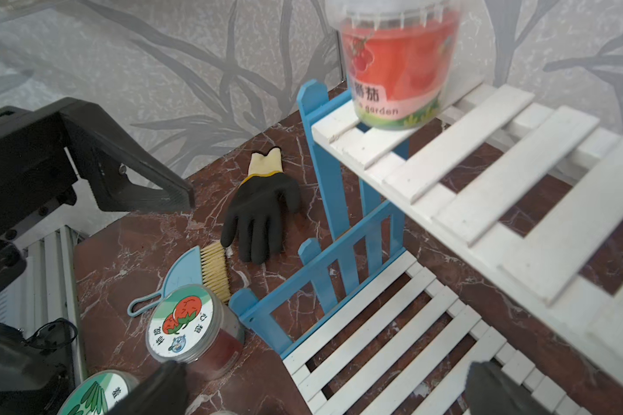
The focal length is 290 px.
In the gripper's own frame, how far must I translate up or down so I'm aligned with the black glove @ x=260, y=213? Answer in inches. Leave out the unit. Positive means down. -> 6
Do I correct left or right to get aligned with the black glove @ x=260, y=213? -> left
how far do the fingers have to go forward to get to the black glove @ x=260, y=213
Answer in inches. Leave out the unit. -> 14
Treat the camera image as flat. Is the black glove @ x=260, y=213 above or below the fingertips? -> above
